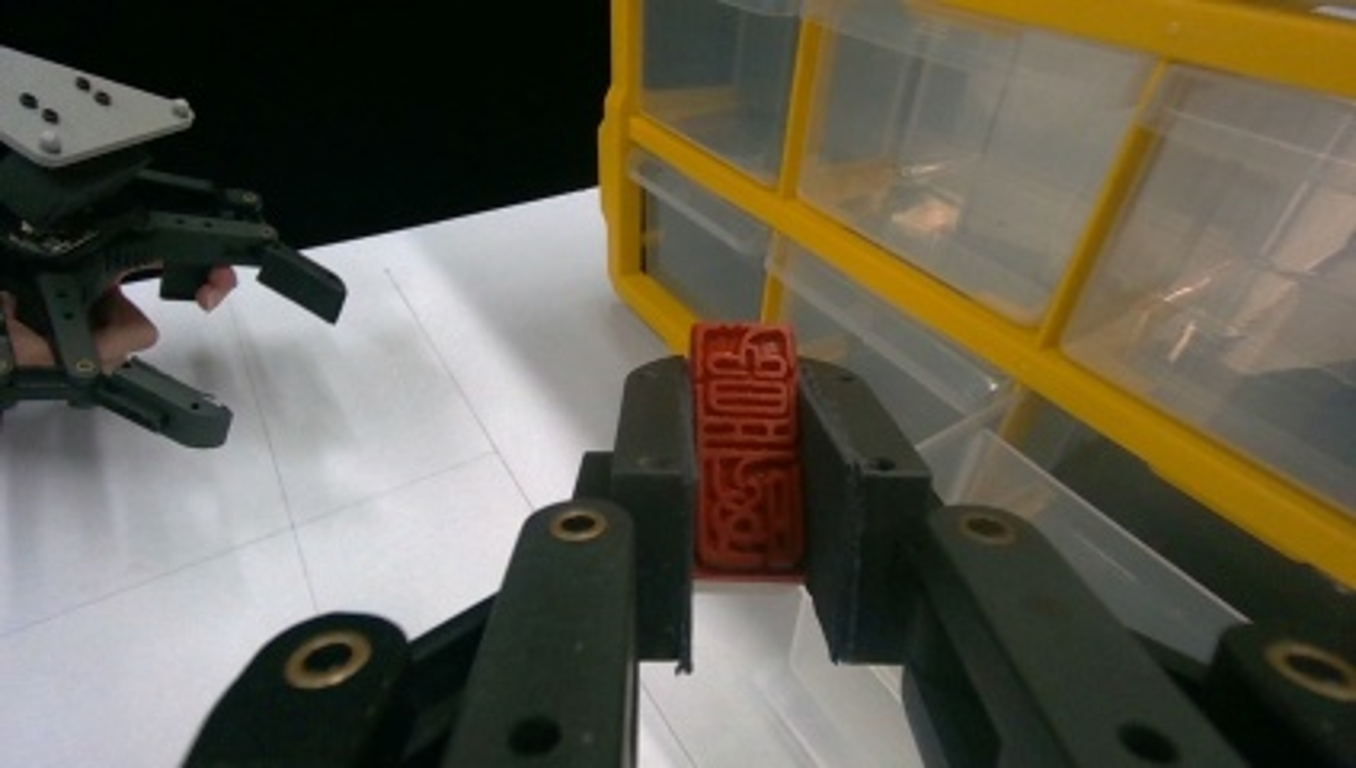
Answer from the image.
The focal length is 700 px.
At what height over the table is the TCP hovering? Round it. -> 0.17 m.
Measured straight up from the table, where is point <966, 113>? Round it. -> 0.18 m.
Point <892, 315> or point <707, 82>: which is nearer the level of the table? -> Point <892, 315>.
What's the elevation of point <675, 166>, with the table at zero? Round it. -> 0.11 m.
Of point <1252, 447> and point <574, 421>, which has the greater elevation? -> Point <1252, 447>.
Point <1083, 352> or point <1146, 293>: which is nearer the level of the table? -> Point <1083, 352>.
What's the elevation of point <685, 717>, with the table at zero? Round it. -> 0.00 m.
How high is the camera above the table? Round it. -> 0.24 m.
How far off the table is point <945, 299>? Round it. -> 0.12 m.
